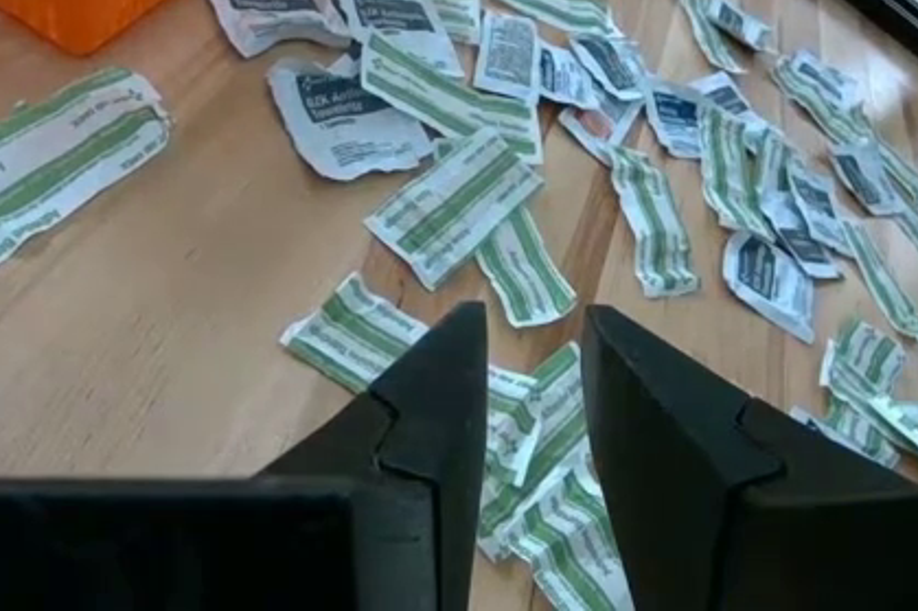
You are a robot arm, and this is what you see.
<question>Which way should I slide the picture under the crop box to centre the green-striped adhesive bandage packet seen at (9, 180), left or right?</question>
<answer>Right</answer>
<question>If the photo were rotated a quarter turn clockwise, would the green-striped adhesive bandage packet seen at (9, 180) end up nearer the bottom or top?</question>
<answer>Top</answer>
